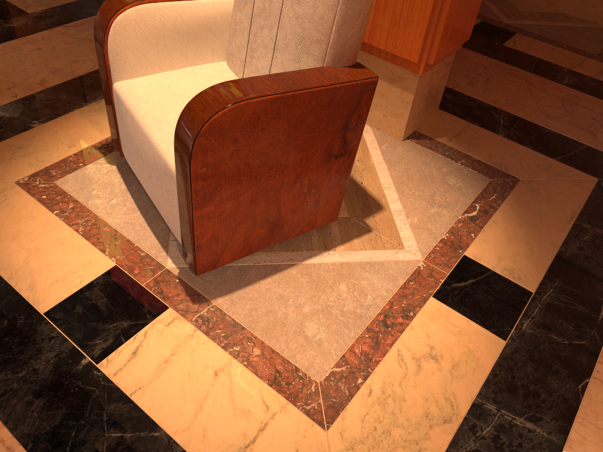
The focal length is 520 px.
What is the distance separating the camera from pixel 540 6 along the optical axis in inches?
143

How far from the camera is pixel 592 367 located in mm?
1472

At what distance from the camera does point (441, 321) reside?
154cm

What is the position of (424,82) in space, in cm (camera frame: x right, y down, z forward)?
(50, -50, 210)

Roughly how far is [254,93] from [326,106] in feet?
0.74

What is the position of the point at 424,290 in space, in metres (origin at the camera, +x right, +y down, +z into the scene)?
(0.38, 0.27, 1.62)

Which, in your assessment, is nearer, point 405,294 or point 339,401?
point 339,401

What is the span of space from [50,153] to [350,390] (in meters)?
1.39

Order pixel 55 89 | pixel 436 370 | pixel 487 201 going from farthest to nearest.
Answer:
1. pixel 55 89
2. pixel 487 201
3. pixel 436 370

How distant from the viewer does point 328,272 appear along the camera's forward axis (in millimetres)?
1641

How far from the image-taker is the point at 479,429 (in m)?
1.31

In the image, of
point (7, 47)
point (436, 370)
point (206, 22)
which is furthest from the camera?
point (7, 47)

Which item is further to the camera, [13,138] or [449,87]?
[449,87]

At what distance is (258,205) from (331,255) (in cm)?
35

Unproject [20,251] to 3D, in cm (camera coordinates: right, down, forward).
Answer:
(-85, 14, 159)

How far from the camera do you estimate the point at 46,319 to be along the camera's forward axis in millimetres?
1419

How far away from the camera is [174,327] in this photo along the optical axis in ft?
4.73

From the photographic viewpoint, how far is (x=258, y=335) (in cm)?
145

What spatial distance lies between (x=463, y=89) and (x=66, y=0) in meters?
2.25

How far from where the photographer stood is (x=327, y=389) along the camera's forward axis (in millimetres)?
1346

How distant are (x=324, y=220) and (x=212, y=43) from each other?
72 centimetres

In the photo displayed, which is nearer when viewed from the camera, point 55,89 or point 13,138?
point 13,138

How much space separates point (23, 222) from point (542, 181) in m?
1.92
